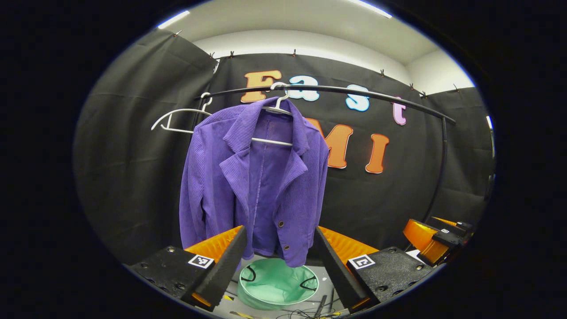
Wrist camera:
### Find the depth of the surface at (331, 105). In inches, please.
approximately 33.3 inches

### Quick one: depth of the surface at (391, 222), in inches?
approximately 30.3 inches

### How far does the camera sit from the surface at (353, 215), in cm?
approximately 88.9 centimetres

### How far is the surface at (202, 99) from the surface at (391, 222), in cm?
approximately 147.1 centimetres

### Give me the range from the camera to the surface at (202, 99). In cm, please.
approximately 45.7 centimetres

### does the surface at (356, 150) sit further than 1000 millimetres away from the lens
nope

